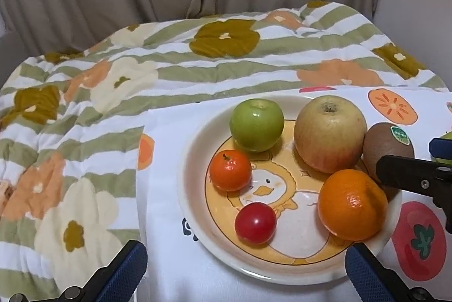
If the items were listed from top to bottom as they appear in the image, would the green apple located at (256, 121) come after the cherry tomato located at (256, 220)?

No.

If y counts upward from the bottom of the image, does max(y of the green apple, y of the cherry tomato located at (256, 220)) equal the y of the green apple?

Yes.

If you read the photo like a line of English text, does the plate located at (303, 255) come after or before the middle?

After.

